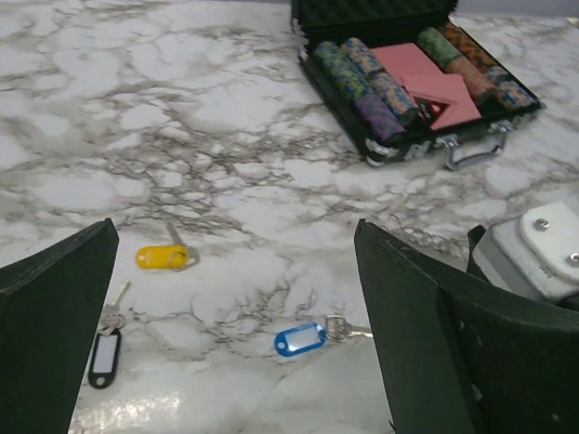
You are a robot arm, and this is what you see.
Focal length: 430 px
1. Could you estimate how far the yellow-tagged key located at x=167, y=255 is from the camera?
That's 402 mm.
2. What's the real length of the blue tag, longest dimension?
That's around 48 mm.
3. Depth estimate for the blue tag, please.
It's about 379 mm away.
